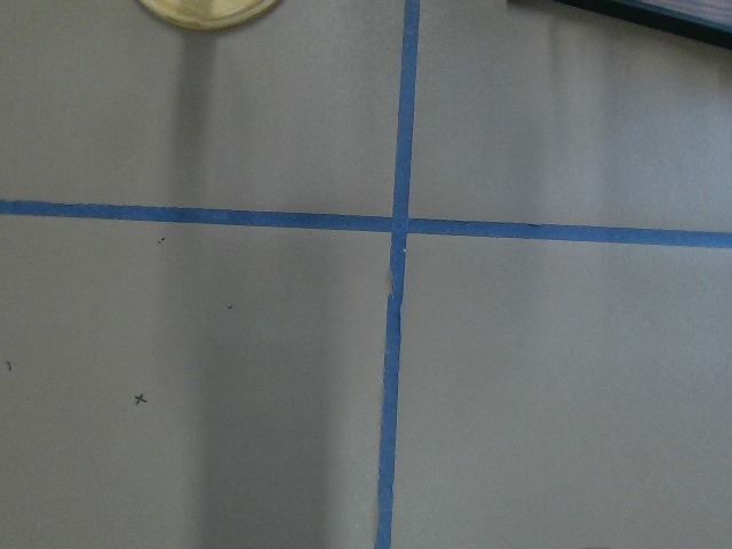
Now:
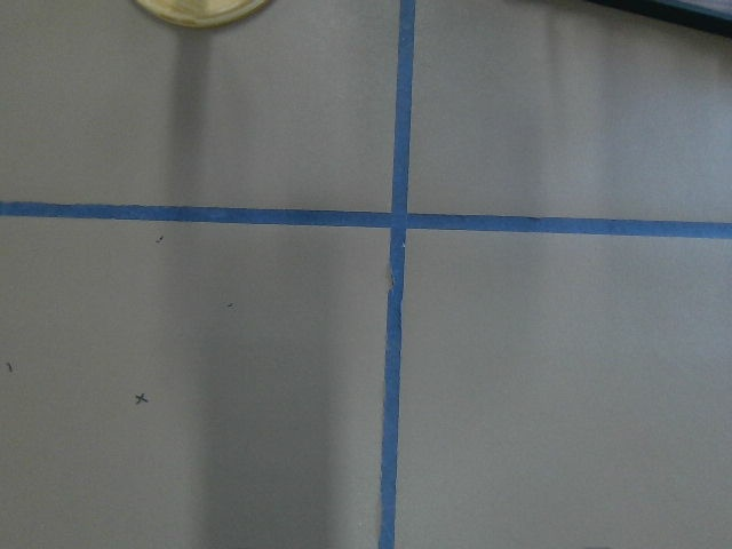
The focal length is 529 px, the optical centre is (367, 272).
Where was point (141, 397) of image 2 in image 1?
[140, 397]
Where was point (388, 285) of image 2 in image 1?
[388, 289]
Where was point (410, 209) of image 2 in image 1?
[410, 214]
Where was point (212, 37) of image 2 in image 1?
[216, 39]
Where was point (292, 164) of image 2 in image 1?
[294, 167]
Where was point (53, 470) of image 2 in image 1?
[50, 469]
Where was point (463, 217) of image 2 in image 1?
[464, 223]
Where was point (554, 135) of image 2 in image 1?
[555, 143]
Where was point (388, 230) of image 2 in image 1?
[389, 234]
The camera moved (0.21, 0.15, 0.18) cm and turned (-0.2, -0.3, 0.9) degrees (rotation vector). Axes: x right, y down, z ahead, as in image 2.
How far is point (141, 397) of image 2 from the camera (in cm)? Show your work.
Same point in image 1: (140, 397)
Lens distortion: small
With the camera's turn undone = (140, 397) rotated by (0.2, 0.3, -0.9) degrees = (145, 398)
Parallax in x = 145 - 141 = 4 px, too small to triangulate
Depth by eye ≈ 35.0 cm
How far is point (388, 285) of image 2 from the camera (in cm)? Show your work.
Same point in image 1: (388, 289)
Lens distortion: small
With the camera's turn undone = (388, 289) rotated by (0.2, 0.3, -0.9) degrees = (391, 287)
Parallax in x = 391 - 388 = 3 px, too small to triangulate
Depth by eye ≈ 34.7 cm
